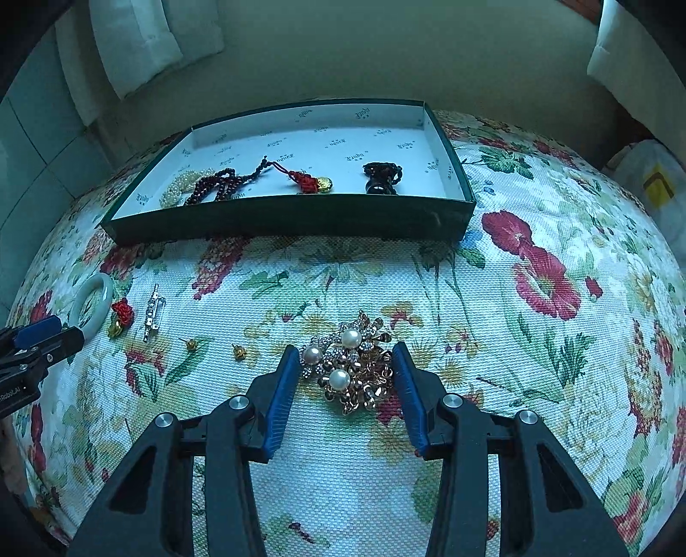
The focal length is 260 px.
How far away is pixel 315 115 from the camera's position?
0.279 m

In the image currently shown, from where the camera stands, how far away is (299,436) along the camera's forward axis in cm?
10.8

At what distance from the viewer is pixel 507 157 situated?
0.785 ft

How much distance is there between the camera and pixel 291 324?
0.463 ft

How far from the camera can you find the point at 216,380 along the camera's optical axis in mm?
125

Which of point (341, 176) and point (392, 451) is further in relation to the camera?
point (341, 176)

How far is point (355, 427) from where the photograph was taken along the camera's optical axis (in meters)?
0.109

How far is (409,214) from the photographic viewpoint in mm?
150

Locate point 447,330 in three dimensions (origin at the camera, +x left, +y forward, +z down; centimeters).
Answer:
(-5.5, 13.3, 2.4)

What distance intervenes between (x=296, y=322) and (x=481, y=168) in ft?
0.756

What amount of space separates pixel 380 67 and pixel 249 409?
55.8 centimetres

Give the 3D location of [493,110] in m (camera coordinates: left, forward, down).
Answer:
(-0.309, 0.393, -0.370)

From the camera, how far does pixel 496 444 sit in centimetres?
6.1

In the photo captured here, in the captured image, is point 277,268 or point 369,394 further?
point 277,268

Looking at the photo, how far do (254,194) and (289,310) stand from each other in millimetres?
124

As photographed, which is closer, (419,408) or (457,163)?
(419,408)

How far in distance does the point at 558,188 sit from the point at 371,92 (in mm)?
397

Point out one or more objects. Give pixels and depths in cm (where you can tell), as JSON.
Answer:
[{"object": "box", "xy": [300, 216], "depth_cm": 16.1}, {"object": "bag", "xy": [656, 184]}]
